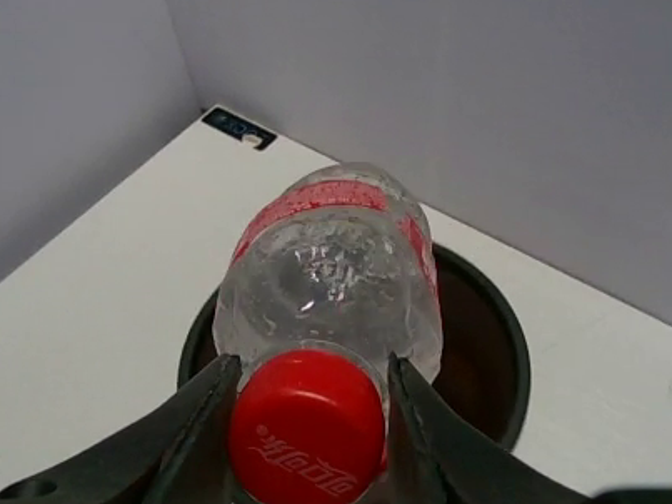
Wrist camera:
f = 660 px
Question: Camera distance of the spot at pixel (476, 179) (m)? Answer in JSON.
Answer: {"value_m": 0.678}

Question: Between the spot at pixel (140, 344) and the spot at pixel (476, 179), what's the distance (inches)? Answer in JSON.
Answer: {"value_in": 15.1}

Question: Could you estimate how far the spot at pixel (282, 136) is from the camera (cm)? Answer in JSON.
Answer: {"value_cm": 84.9}

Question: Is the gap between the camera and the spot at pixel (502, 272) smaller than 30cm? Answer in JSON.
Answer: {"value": false}

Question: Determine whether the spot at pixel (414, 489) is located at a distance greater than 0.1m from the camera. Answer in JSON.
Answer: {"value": false}

